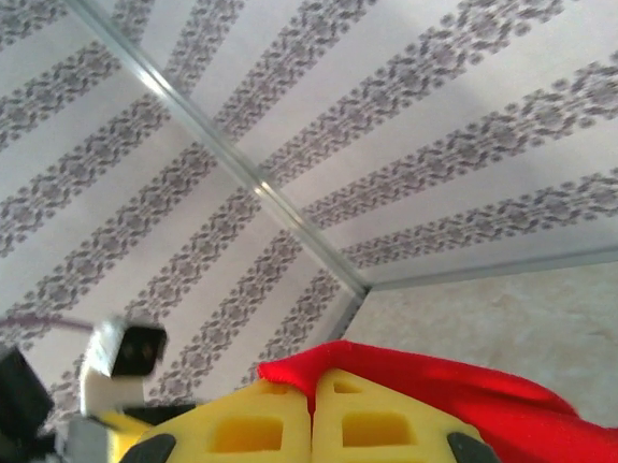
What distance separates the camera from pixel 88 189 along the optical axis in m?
0.769

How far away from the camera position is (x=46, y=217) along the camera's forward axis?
72.5 centimetres

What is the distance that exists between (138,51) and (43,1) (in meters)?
0.183

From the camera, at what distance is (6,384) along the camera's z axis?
29.6 centimetres

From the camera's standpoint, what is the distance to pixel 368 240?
894 mm

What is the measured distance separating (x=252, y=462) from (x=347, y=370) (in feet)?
0.125

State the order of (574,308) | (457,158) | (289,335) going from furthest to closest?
(289,335) → (457,158) → (574,308)

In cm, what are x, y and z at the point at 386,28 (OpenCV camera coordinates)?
(9.9, -26.0, 53.8)

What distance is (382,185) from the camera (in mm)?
752

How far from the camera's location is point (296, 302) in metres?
0.950

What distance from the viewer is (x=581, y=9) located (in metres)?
0.412

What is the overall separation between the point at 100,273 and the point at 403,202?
55.8cm

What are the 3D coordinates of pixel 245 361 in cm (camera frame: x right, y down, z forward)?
(-13.0, 26.6, 86.4)

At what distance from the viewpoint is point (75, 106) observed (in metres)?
0.781

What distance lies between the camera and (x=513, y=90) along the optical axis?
19.93 inches

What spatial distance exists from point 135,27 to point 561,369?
0.885 meters

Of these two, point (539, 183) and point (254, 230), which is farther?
point (254, 230)

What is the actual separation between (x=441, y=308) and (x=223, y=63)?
575 millimetres

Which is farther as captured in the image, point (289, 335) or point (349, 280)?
point (349, 280)

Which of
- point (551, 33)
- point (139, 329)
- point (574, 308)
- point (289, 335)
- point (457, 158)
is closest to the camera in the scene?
point (139, 329)

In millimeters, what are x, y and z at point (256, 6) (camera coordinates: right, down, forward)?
(-78, -334, 622)

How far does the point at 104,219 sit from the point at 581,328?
30.17 inches
